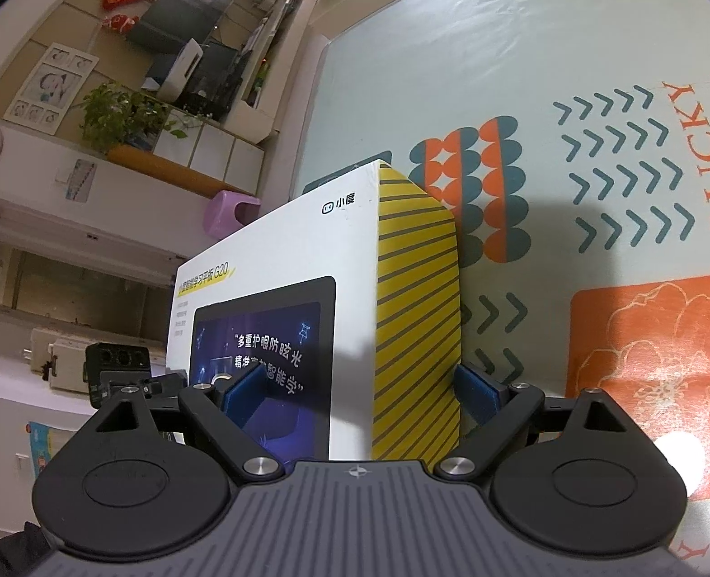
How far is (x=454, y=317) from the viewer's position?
0.482 feet

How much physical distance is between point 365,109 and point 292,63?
2.443m

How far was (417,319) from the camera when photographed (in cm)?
12.5

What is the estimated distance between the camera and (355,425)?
0.104 metres

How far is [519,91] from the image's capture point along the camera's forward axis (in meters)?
0.168

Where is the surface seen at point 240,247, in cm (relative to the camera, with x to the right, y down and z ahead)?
(-6.3, -2.3, 17.8)

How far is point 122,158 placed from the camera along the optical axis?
58.18 inches

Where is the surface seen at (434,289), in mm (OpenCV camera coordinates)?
(33, 0, 139)

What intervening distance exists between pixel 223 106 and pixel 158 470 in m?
2.288

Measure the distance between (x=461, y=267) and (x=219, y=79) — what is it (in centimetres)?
236.7

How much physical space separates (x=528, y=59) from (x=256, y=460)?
0.257 m

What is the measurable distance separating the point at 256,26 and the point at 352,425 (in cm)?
327.4

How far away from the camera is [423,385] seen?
119 mm

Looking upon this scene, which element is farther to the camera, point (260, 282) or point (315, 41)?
point (315, 41)

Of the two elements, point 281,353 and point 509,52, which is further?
point 509,52

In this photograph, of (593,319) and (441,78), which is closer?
(593,319)

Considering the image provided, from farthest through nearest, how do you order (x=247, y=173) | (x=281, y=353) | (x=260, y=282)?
(x=247, y=173) > (x=260, y=282) > (x=281, y=353)

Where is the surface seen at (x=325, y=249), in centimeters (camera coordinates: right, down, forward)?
(-1.2, -1.5, 13.1)

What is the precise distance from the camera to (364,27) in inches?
12.32

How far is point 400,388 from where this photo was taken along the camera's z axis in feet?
0.362

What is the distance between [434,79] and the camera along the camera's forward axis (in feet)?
0.720

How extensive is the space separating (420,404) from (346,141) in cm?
23.3

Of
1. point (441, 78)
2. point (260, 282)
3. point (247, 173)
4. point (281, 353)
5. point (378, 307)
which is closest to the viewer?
point (378, 307)
